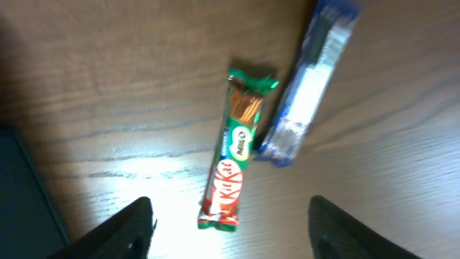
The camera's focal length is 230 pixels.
> Tell me how far the end effector's fingertips are from the KitKat bar at column 233, row 162. I need it in m.
0.095 meters.
